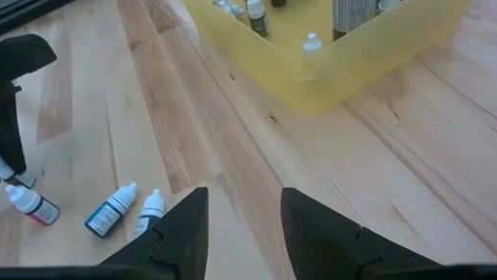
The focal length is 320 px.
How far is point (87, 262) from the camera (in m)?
0.234
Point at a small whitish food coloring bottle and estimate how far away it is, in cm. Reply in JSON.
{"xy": [152, 211], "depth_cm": 22.6}
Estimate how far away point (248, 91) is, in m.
0.302
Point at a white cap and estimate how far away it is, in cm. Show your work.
Pixel: (25, 198)
Endpoints: (5, 186), (35, 206)
Span in the image = √((35 - 5)² + (206 - 186)²) = 36 px
True span ≈ 2.8 cm
Depth = focal length × true span / span in the image = 320 × 2.8 / 36 = 24.9 cm
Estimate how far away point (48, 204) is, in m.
0.264
